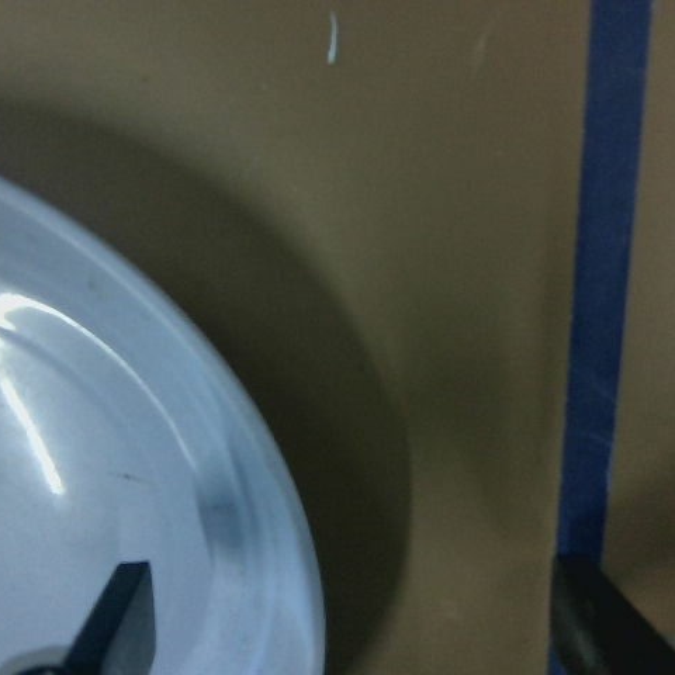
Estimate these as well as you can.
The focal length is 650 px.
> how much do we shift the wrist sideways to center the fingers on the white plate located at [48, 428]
left 70 mm
